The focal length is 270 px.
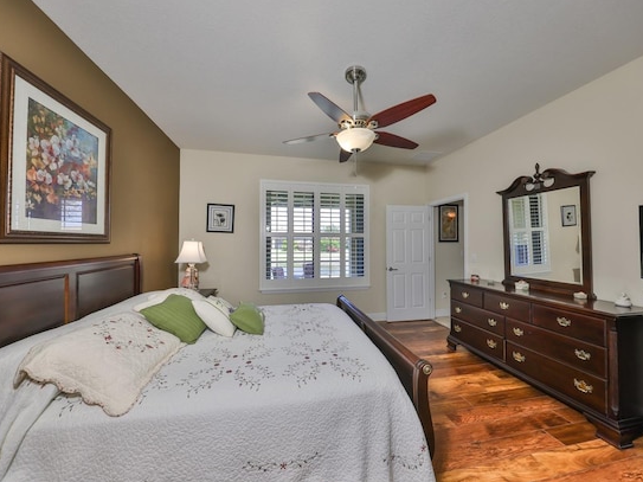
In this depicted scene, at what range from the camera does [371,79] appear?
2.27m

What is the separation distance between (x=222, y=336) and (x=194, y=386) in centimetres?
67

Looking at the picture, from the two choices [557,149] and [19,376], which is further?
[557,149]

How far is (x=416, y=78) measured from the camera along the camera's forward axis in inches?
89.7

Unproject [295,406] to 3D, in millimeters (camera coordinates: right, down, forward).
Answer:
(-117, 726, 1199)

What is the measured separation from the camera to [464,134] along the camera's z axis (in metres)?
3.49

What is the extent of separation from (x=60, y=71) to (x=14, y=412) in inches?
76.8

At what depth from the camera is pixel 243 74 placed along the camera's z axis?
86.4 inches

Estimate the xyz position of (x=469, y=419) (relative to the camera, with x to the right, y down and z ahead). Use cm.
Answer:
(111, 135, 208)

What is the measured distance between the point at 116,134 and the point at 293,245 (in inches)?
102

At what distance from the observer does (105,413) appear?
1.09 m

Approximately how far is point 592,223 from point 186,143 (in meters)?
4.64

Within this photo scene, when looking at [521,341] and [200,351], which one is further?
[521,341]

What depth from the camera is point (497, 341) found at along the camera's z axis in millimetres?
2797

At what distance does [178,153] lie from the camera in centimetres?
389

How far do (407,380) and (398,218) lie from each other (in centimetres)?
349

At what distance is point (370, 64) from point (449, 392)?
284 cm

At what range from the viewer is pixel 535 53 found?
79.5 inches

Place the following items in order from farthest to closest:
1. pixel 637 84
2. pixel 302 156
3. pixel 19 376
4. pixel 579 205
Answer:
pixel 302 156 → pixel 579 205 → pixel 637 84 → pixel 19 376

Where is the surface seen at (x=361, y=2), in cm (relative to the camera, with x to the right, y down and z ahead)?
(23, -137, 155)

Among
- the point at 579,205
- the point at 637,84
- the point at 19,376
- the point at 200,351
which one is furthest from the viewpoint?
the point at 579,205

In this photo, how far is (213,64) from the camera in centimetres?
208

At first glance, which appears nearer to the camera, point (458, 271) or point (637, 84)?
point (637, 84)
